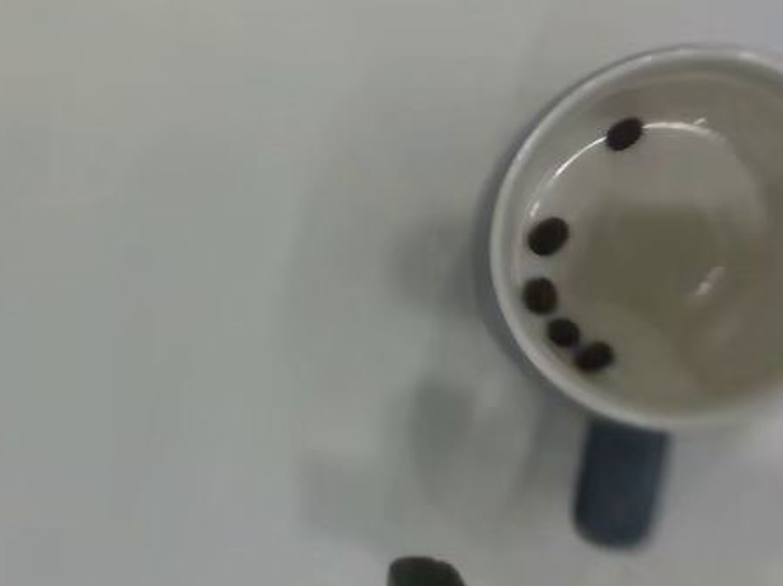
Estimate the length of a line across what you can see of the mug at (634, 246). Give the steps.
Real span ~ 13.0 cm
Edges: (634, 57), (634, 543)
Span in the image = 543 - 57 = 486 px
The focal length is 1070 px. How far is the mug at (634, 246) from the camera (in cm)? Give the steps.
Distance from the camera = focal length * real span / span in the image = 1070 * 13.0 / 486 = 28.6 cm
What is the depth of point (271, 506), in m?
0.361
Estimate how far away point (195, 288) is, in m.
0.362
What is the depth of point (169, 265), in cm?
36.4
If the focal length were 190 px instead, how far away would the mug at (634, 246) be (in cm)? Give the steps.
Distance from the camera = focal length * real span / span in the image = 190 * 13.0 / 486 = 5.1 cm
